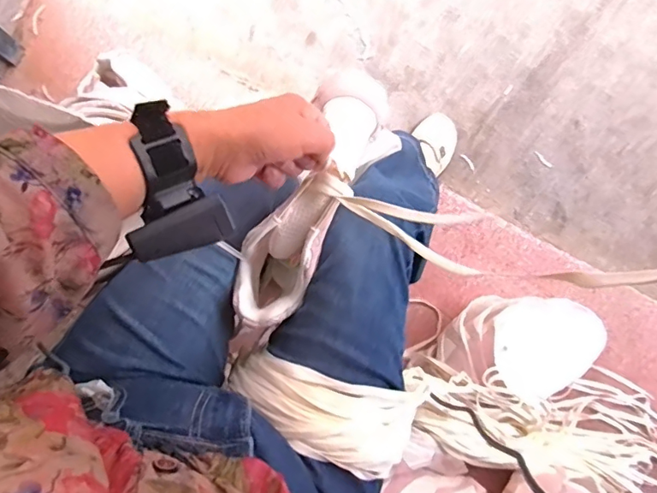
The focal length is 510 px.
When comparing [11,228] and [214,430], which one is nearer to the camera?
[11,228]

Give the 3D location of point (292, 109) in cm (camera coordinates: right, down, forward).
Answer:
(-2.7, -10.0, 37.3)

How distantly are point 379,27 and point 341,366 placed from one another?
2.550 feet

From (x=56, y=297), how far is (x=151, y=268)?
152 millimetres

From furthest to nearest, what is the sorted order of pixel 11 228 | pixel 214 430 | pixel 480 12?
pixel 480 12 > pixel 214 430 > pixel 11 228

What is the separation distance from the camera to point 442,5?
3.362 feet

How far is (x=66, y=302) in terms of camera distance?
31.5 centimetres

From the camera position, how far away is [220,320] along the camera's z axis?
19.42 inches

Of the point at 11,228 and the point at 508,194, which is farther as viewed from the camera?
the point at 508,194

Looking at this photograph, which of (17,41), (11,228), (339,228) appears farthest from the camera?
(17,41)

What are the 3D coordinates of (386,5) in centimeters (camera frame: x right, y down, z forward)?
(11.5, -48.1, 101.8)

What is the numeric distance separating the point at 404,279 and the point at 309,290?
0.307ft

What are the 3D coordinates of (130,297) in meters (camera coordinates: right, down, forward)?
(-0.181, 0.046, 0.459)

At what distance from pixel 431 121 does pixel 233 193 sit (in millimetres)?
580

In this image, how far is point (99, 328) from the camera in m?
0.451

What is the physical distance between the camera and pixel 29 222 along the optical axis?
27.2 cm

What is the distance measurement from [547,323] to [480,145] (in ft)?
1.177

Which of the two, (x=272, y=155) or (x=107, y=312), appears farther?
(x=107, y=312)

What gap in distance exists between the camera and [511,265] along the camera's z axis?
0.934m

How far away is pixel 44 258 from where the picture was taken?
279 millimetres

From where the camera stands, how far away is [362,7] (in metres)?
1.010

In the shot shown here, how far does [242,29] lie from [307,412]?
0.807m

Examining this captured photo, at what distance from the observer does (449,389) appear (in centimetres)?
71.0
